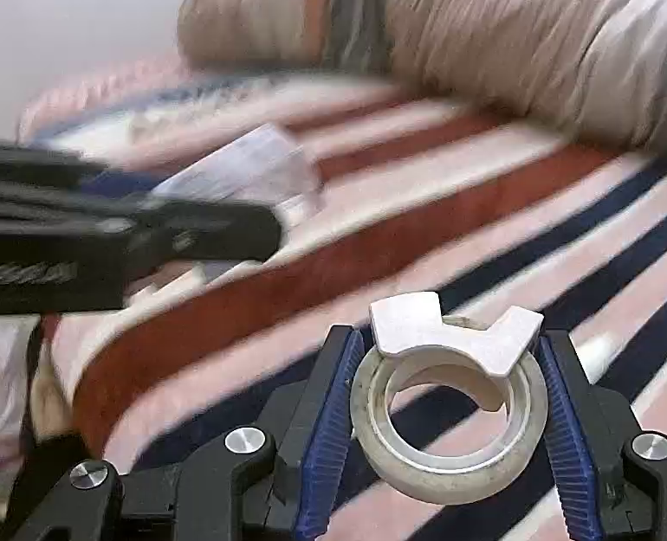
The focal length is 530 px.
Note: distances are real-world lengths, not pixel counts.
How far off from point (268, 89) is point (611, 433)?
2.724ft

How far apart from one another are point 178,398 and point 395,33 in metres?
0.640

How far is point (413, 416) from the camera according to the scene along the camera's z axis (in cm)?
29.6

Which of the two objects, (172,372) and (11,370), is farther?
(11,370)

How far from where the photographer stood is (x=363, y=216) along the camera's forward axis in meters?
0.482

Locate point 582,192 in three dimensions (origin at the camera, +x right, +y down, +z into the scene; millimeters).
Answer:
(257, -79, 507)

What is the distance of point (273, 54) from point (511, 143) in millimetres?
488

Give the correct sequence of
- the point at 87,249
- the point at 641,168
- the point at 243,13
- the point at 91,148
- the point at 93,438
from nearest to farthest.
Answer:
the point at 87,249 < the point at 93,438 < the point at 641,168 < the point at 91,148 < the point at 243,13

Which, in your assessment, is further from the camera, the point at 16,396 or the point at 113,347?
the point at 16,396

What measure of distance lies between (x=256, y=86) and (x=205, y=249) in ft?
2.491

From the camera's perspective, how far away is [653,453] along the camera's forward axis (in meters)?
0.068

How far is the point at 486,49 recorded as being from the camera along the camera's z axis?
0.628 metres

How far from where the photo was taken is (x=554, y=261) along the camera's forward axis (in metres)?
0.409

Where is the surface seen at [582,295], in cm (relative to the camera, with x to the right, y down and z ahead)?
(18.4, 2.2, 36.7)

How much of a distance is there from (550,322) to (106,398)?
1.003 feet

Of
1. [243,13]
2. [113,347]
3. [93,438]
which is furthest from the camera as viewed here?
[243,13]

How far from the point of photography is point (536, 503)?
239mm

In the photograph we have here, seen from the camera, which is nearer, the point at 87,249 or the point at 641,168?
the point at 87,249

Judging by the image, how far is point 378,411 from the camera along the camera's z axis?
0.109 m

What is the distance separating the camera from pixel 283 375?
12.92 inches

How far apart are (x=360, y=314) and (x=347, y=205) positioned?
15.7cm

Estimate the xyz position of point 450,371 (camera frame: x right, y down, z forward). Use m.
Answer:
(0.025, 0.022, 0.112)

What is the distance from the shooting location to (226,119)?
0.716 metres
